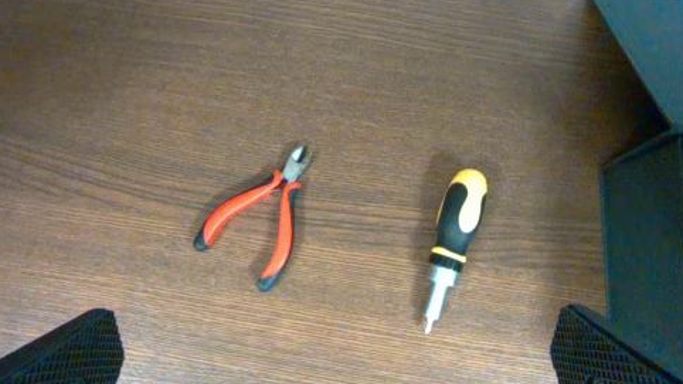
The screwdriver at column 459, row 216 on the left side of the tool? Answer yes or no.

No

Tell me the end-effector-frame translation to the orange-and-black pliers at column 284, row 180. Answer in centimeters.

4 cm left, 9 cm down, 24 cm forward

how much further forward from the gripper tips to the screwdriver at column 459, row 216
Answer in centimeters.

20 cm

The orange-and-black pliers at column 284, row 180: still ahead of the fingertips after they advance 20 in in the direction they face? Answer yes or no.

No

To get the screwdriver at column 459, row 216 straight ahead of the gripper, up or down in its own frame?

Down

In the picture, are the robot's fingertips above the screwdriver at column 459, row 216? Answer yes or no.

No

